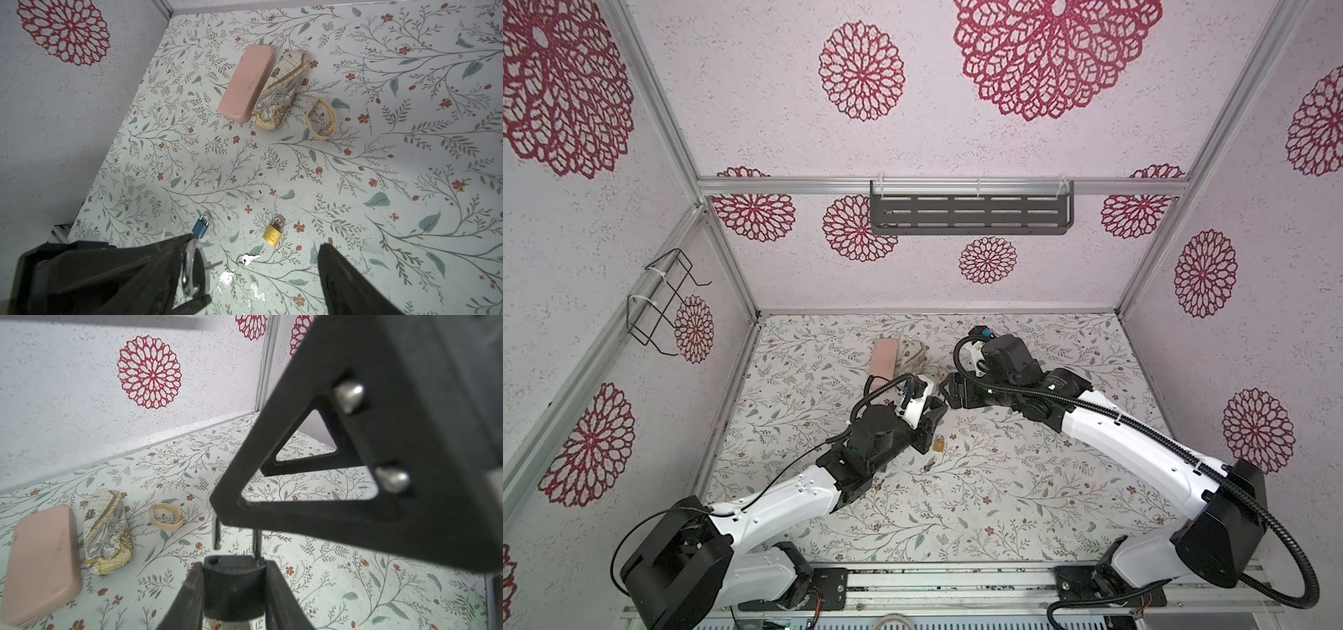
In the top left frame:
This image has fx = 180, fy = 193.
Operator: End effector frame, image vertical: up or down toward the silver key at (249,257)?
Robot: down
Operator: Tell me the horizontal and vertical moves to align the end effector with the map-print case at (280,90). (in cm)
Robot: 6cm to the right, 4cm up
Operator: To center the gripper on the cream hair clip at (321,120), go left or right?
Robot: right
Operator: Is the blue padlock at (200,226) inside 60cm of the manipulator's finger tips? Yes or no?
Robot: yes
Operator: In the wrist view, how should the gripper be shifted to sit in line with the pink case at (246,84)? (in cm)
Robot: 0cm to the left, 4cm up
